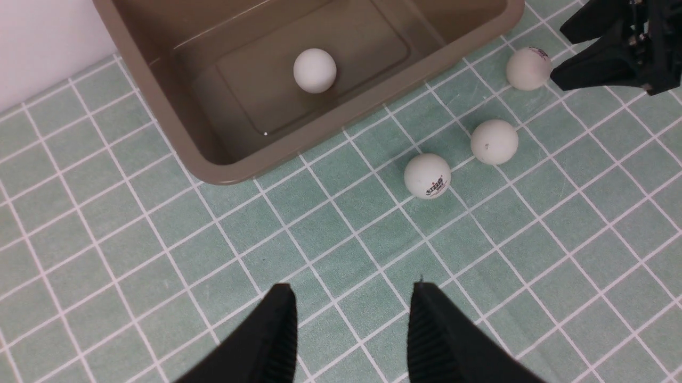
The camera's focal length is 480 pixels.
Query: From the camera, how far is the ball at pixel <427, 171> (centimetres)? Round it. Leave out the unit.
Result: 40
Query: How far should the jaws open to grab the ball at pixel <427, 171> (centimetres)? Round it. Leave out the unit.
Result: 4
